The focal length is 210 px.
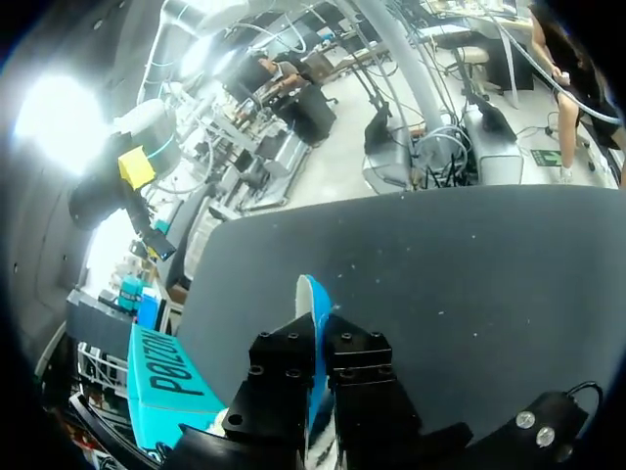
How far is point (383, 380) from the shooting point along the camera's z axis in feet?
0.21

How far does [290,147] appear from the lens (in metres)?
1.84

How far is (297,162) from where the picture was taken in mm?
1904

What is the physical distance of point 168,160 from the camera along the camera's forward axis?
33.2 cm

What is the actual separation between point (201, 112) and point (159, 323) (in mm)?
1632

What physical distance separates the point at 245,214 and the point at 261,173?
515 millimetres

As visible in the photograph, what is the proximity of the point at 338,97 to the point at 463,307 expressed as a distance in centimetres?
307.5

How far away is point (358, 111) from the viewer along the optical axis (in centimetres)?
188.2

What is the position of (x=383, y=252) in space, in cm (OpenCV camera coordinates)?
(7.0, 1.2, 21.5)

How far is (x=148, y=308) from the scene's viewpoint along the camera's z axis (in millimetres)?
922

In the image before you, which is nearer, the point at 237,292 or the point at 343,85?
the point at 237,292

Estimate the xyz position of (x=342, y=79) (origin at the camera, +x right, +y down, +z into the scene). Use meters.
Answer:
(0.412, -2.782, 2.751)

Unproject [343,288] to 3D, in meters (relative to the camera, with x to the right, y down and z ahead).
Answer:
(0.028, 0.052, 0.226)

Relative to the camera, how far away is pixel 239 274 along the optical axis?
0.38 meters

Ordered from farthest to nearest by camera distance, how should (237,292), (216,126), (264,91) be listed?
(264,91) > (216,126) > (237,292)

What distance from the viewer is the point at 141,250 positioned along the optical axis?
370.8 centimetres

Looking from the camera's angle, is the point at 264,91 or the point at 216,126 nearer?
the point at 216,126

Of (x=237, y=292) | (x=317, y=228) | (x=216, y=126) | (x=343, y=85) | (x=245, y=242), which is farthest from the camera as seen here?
(x=343, y=85)

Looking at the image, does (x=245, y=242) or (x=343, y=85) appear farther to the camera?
(x=343, y=85)

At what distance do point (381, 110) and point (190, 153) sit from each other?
322.2cm

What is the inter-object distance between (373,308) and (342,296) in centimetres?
4.0

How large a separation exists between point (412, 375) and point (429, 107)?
0.91 meters

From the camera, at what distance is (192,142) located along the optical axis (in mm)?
2741
